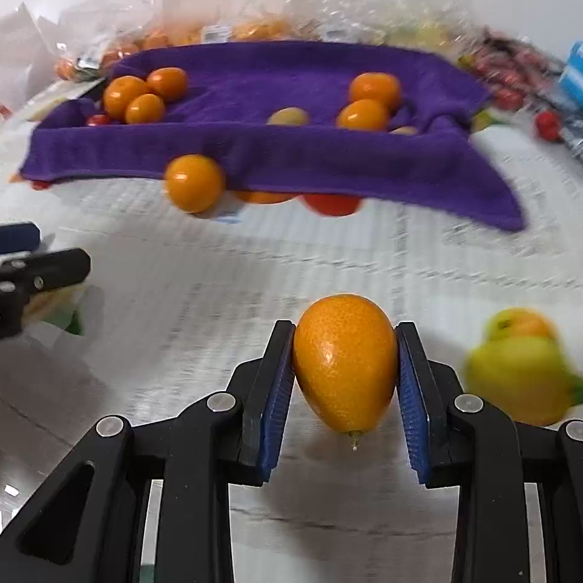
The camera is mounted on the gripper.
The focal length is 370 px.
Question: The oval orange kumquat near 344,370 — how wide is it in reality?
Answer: Something like 3.7 cm.

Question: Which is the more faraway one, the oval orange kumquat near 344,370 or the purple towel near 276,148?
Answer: the purple towel

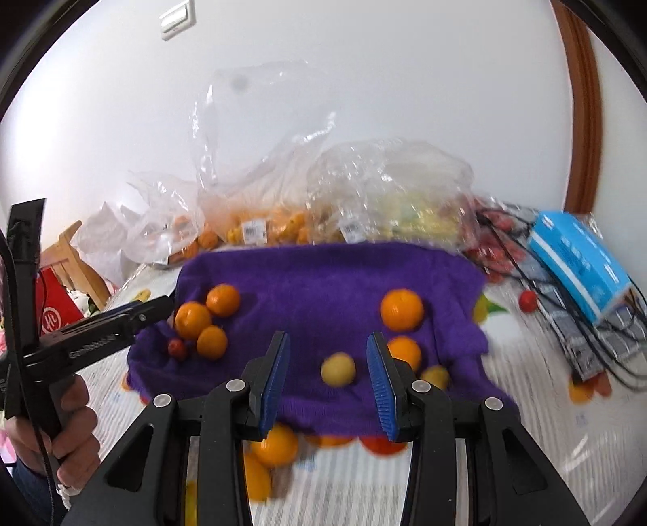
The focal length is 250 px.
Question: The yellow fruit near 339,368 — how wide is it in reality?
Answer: Something like 2.8 cm.

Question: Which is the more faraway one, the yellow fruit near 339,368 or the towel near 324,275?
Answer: the towel

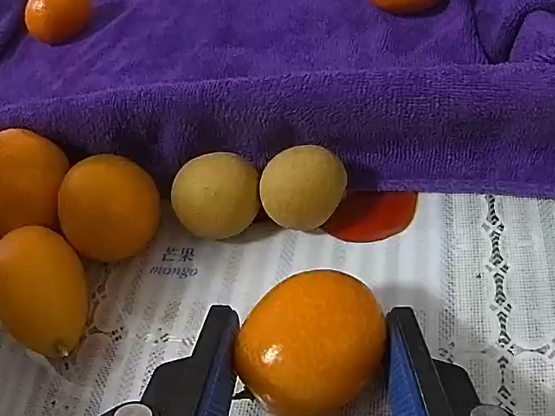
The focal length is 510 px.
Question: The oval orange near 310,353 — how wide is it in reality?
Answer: Something like 3.4 cm.

